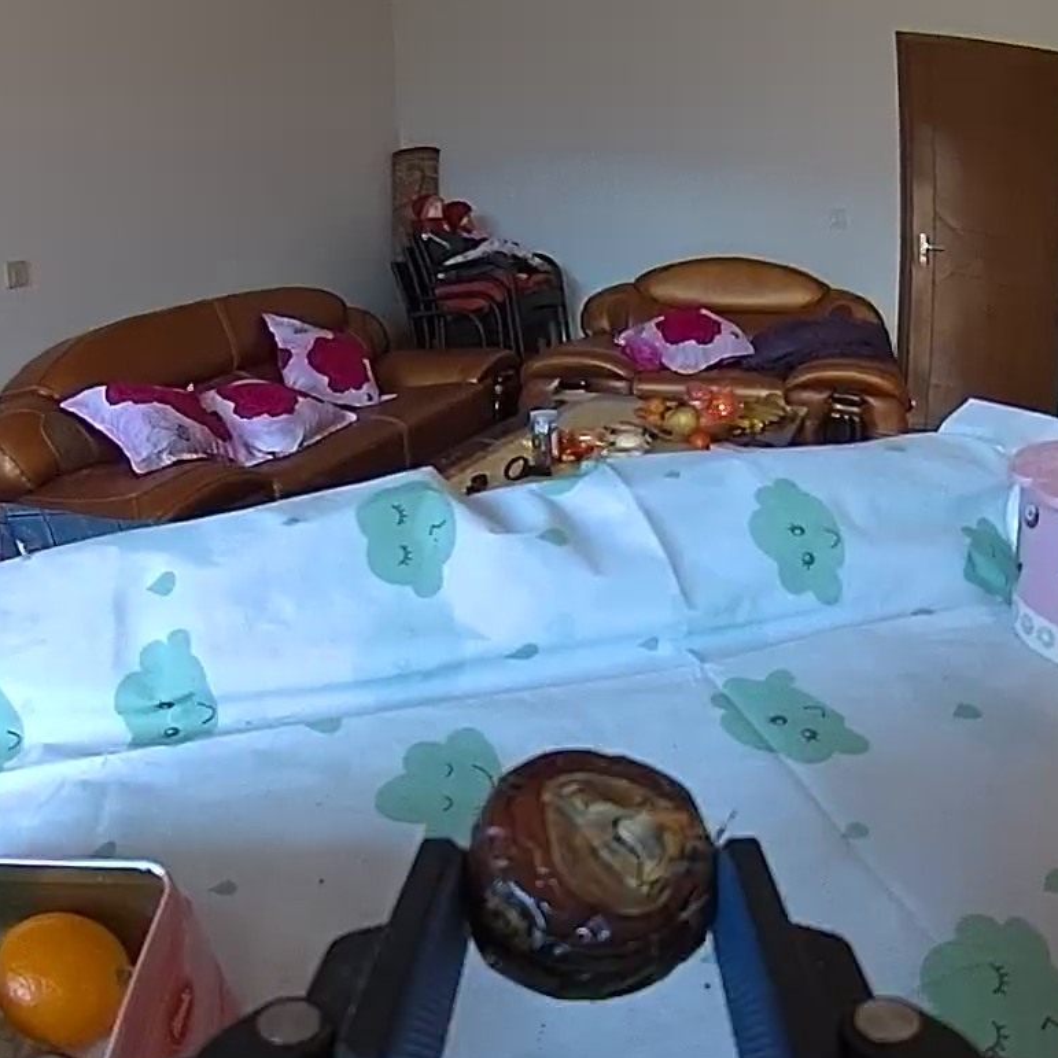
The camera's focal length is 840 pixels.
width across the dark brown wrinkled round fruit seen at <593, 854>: 3.3 cm
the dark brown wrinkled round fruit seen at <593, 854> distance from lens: 10.9 cm
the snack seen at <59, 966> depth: 16.6 cm
